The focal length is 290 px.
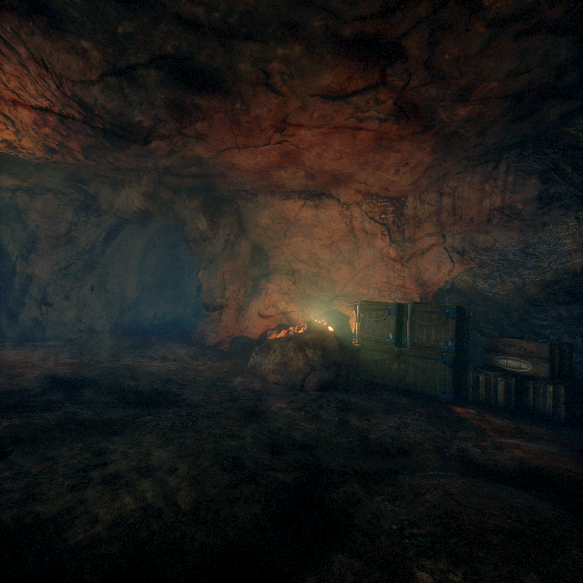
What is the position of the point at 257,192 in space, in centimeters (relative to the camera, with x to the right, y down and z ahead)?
(-108, -314, 926)

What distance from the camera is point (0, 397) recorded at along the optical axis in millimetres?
4395

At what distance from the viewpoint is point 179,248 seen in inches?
632

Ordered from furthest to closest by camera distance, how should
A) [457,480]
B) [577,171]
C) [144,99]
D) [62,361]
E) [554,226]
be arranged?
[62,361] > [554,226] > [577,171] > [144,99] > [457,480]

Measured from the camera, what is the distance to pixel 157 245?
1494cm

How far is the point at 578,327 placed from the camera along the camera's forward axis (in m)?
5.80

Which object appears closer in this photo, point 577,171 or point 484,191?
point 577,171

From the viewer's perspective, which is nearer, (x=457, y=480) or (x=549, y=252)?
(x=457, y=480)

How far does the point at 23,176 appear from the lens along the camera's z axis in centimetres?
823

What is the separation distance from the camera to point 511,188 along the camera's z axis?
6.39m

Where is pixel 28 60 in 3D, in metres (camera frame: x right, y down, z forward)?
(-3.84, -3.37, 4.26)

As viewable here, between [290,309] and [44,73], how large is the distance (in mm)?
7772

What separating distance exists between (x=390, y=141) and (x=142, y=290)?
15.1 meters

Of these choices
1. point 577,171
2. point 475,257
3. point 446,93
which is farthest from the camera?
point 475,257

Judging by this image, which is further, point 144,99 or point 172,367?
point 172,367

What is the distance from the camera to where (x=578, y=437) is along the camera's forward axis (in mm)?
4066

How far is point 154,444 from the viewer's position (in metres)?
3.10

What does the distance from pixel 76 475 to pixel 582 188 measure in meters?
8.33

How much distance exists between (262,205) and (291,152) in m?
3.15

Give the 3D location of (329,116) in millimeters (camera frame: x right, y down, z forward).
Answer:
(642, -2980, 4953)

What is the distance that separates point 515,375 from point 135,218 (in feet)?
39.8

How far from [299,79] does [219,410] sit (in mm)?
5060

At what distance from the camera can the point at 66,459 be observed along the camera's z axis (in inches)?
106
